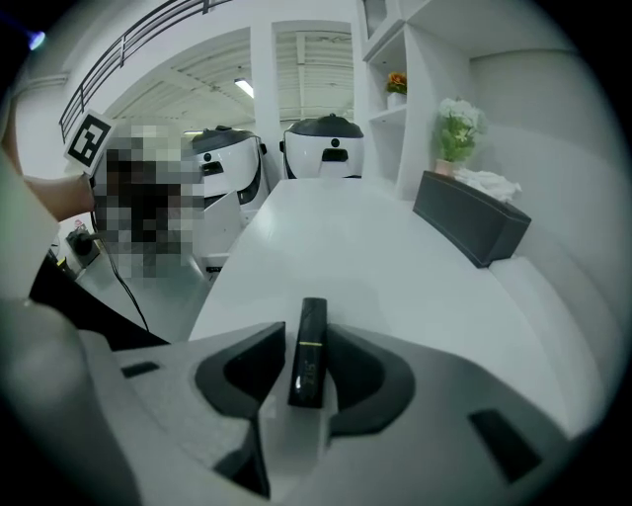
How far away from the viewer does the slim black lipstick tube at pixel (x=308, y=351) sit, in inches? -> 3.9 inches
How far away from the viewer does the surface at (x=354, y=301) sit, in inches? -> 5.3 inches
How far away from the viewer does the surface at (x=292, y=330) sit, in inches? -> 4.5 inches
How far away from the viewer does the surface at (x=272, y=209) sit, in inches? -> 12.8 inches
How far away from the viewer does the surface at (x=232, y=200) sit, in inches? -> 22.9 inches
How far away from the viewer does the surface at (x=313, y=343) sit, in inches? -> 4.0 inches
